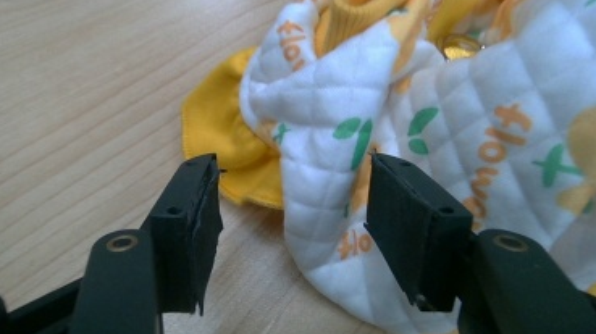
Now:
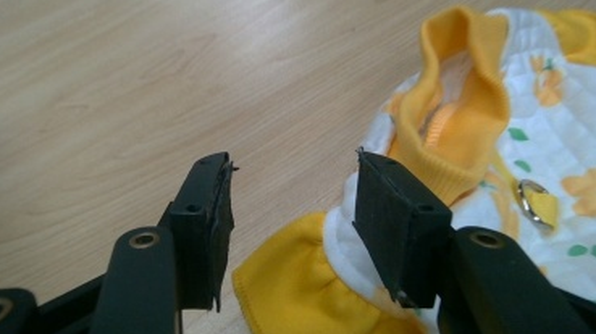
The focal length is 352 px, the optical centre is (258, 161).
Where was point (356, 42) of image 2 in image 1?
out of view
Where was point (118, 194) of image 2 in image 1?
[8, 29]
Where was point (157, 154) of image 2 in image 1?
out of view
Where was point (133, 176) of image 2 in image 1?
[24, 15]
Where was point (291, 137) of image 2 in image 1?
out of view
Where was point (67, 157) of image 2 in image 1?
out of view
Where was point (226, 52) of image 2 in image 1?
out of view
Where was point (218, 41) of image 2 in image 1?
out of view
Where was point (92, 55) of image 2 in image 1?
out of view
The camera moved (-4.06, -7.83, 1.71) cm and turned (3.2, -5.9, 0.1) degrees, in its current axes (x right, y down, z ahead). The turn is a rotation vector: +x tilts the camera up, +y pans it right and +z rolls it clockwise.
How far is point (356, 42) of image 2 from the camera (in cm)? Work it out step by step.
Same point in image 1: out of view, so can't triangulate
Depth by eye ≈ 23.1 cm
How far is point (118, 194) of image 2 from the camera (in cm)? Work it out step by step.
Same point in image 1: (8, 29)
Lens distortion: small
Corrected for the turn = (8, 29) rotated by (-3.2, 5.9, -0.1) degrees = (63, 59)
Disparity in y = 59 - 194 = -135 px
Pixels from centre = 59 - 161 = -102 px
Depth = (focal length × move down - pixels from centre × move ahead) / disparity = (352 × (-7.83) - (-102) × 1.71) / (-135) = (-2756.16 - (-174.42)) / (-135) = -2581.74 / (-135) = 19.1 cm
